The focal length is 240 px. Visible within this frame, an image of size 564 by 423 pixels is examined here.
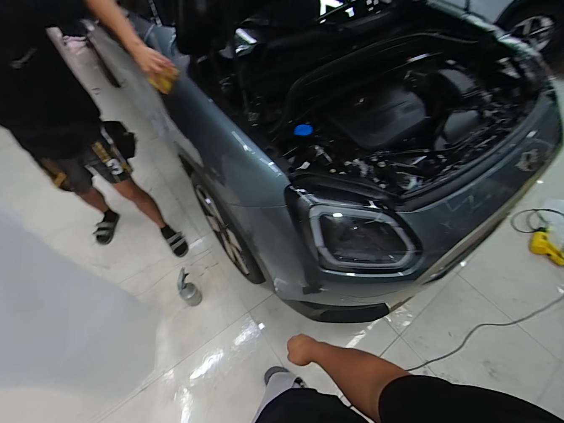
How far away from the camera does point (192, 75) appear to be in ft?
3.325

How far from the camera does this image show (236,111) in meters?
0.945

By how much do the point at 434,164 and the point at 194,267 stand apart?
132.9 cm

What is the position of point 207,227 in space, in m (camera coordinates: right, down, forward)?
(-0.503, 0.108, 1.646)

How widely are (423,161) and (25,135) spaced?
153.0 cm

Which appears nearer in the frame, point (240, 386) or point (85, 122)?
point (85, 122)

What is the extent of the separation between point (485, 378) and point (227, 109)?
173.0 cm

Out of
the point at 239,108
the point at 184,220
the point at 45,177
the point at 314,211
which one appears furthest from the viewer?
the point at 184,220

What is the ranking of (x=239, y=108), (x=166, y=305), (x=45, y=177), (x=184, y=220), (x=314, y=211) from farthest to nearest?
(x=184, y=220), (x=166, y=305), (x=45, y=177), (x=239, y=108), (x=314, y=211)

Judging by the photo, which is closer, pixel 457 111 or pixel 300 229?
pixel 300 229

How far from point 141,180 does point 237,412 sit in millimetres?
1625

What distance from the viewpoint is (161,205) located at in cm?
178.4

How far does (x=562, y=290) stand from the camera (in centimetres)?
124.7

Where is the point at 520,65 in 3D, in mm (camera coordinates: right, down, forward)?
(1390, -847, 1423)

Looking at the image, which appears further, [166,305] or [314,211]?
[166,305]

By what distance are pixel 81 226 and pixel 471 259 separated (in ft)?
7.821

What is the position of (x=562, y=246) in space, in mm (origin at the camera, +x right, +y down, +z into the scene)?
(1821, 227, 1590)

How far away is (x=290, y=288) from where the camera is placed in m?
1.067

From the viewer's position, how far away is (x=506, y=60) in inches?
55.25

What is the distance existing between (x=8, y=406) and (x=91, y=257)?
702 millimetres

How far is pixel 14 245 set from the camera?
1082 mm

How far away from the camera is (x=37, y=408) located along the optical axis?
1.107 m

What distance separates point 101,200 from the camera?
4.831 ft
